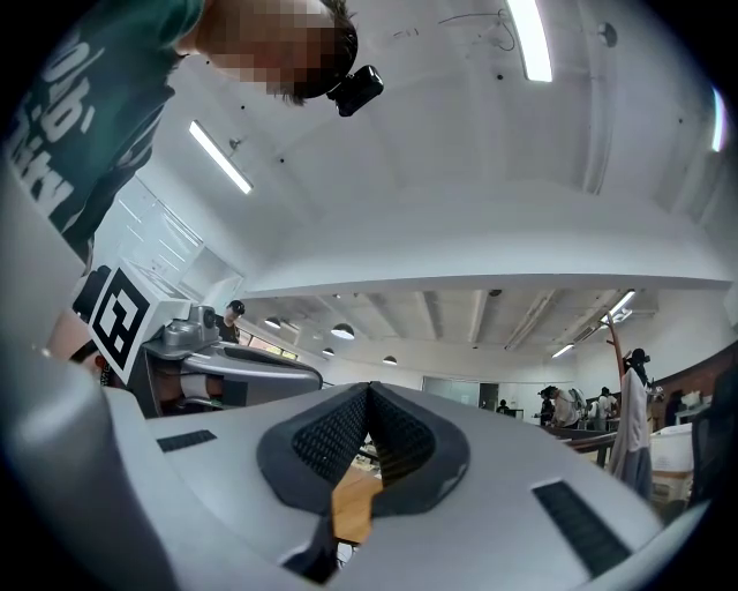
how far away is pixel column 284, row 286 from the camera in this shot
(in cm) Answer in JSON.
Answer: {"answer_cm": 228.5}
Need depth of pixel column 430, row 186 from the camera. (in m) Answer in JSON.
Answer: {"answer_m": 2.165}
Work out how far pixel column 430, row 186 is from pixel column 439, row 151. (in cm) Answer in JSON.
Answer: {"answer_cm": 50.3}
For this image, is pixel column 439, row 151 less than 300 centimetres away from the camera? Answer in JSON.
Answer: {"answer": true}
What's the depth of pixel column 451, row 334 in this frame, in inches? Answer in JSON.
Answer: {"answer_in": 204.2}
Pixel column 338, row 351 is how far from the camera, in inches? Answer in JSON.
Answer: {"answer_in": 272.3}
